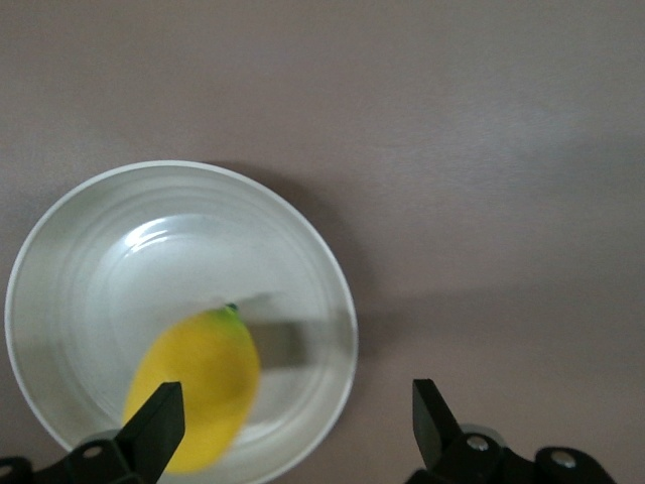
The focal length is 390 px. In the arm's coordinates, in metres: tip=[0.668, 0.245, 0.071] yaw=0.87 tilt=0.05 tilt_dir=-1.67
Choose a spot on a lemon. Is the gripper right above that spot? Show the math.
Lemon: at (207, 352)
Going straight down, the gripper lands at: (311, 325)
Gap right in the picture ≈ -0.051 m
Gap up in the picture ≈ 0.000 m
Picture right, in the arm's axes = (cos(yaw), sin(yaw)) = (cos(0.87), sin(0.87)) = (0.645, 0.764)
Picture up, in the arm's axes = (-sin(yaw), cos(yaw)) = (-0.764, 0.645)
Move = gap right × picture right + gap up × picture up = -0.051 × (0.645, 0.764) + 0.000 × (-0.764, 0.645) = (-0.033, -0.039) m
New position = tip + move = (0.668, 0.245) + (-0.033, -0.039) = (0.635, 0.206) m
Distance to move = √((-0.033)² + (-0.039)²) = 0.051 m
Lined up (within 0.02 m)? 0.051 ≥ 0.02, so no
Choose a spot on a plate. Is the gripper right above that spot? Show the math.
Plate: at (155, 242)
Going straight down, the gripper lands at: (311, 325)
Gap right in the picture ≈ -0.091 m
Gap up in the picture ≈ 0.051 m
Picture right, in the arm's axes = (cos(yaw), sin(yaw)) = (cos(0.87), sin(0.87)) = (0.645, 0.764)
Picture up, in the arm's axes = (-sin(yaw), cos(yaw)) = (-0.764, 0.645)
Move = gap right × picture right + gap up × picture up = -0.091 × (0.645, 0.764) + 0.051 × (-0.764, 0.645) = (-0.098, -0.037) m
New position = tip + move = (0.668, 0.245) + (-0.098, -0.037) = (0.570, 0.208) m
Distance to move = √((-0.098)² + (-0.037)²) = 0.105 m
Lined up (within 0.02 m)? 0.105 ≥ 0.02, so no
